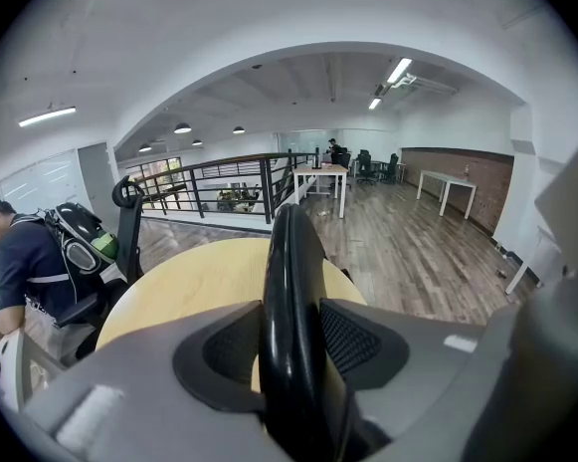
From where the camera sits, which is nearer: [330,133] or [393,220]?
[393,220]

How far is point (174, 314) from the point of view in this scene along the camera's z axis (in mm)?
248

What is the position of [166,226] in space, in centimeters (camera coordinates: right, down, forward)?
(-235.5, -8.0, 242.9)

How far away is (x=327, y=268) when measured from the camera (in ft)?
1.134

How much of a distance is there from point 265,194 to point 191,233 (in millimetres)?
1342

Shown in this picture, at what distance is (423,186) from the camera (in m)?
3.715

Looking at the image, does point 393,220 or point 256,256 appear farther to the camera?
point 393,220

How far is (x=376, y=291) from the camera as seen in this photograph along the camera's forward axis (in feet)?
3.444

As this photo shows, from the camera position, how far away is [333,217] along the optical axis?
2.342 meters

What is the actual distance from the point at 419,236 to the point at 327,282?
2184 millimetres

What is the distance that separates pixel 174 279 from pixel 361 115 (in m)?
6.451

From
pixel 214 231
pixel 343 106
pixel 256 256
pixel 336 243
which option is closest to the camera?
pixel 256 256

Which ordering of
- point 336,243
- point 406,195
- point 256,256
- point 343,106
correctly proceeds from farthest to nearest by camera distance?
point 343,106 → point 406,195 → point 336,243 → point 256,256

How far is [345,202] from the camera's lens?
9.833 ft

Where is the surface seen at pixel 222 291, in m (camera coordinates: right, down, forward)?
(-0.149, 0.135, 0.307)

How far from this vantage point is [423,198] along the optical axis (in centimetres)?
321.3

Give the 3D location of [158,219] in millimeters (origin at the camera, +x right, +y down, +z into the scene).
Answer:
(-2832, -240, 2662)

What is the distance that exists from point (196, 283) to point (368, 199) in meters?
3.566

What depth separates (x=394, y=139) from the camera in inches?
171.98

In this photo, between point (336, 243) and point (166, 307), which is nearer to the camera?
point (166, 307)

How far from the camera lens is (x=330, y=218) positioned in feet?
7.565

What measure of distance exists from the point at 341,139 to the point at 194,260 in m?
5.773

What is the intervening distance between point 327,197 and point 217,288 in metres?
3.307
